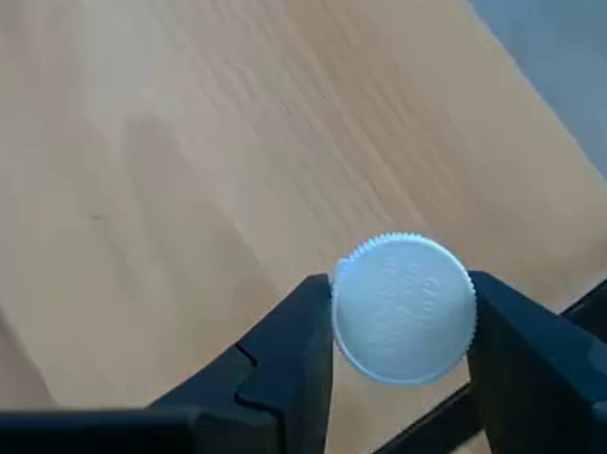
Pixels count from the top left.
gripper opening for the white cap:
0.024 meters.
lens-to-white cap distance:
0.092 meters.
